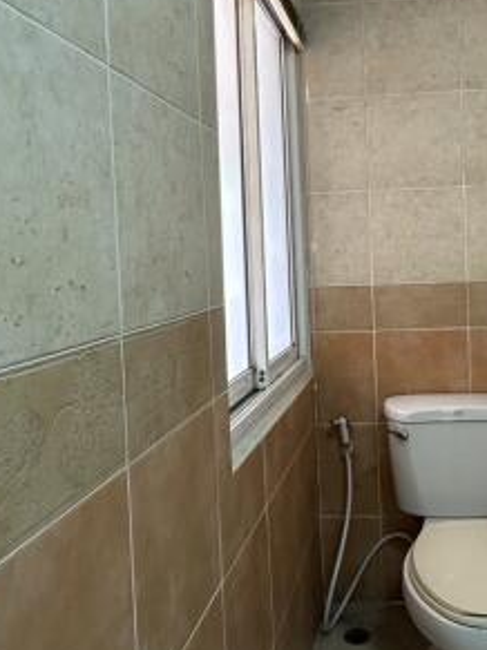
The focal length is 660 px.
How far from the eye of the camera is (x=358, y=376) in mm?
2187

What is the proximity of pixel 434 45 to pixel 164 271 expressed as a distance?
1544mm

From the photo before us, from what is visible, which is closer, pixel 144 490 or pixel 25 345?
pixel 25 345

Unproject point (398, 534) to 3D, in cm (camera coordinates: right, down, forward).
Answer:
(53, 69, 219)

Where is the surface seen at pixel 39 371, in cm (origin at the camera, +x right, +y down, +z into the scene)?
(-18, 4, 66)

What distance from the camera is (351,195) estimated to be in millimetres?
2126

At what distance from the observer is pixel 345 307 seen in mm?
2177

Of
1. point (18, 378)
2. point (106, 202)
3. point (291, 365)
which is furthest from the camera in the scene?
point (291, 365)

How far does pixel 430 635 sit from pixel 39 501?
123 centimetres

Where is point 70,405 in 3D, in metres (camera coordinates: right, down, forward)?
(-0.17, 0.08, 0.71)

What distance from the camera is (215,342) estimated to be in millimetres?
1152

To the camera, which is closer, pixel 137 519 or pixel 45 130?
pixel 45 130

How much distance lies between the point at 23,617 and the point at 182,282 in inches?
19.3

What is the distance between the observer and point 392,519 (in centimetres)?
220

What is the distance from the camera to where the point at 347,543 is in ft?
7.32

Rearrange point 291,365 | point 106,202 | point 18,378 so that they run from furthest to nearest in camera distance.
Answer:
1. point 291,365
2. point 106,202
3. point 18,378

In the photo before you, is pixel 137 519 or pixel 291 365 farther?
pixel 291 365

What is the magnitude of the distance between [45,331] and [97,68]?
1.02 feet

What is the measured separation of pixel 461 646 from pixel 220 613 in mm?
663

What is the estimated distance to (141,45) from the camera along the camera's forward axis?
2.87ft

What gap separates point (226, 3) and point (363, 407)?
131 centimetres

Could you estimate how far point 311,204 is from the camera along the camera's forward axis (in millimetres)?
2162

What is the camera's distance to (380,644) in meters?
2.03
